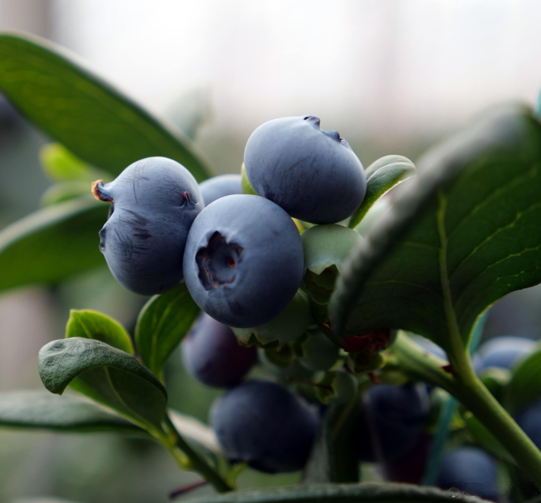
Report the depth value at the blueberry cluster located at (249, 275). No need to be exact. 8 cm
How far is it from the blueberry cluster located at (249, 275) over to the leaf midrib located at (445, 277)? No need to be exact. 2 cm
